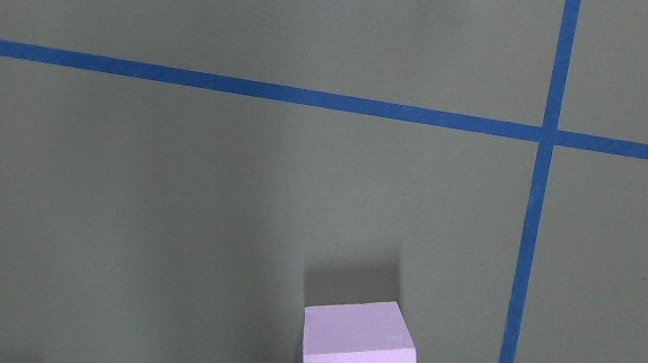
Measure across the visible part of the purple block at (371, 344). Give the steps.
True size ≈ 6.0 cm
Edges: (304, 344), (413, 344)
Apparent size = 413 - 304 = 109 px
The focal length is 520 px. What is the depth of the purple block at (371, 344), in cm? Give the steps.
Distance = focal length × true size / apparent size = 520 × 6.0 / 109 = 28.6 cm
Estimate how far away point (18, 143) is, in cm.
33.0
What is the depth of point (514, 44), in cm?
33.8
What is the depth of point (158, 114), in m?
0.332
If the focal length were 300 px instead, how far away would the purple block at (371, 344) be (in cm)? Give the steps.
Distance = focal length × true size / apparent size = 300 × 6.0 / 109 = 16.5 cm
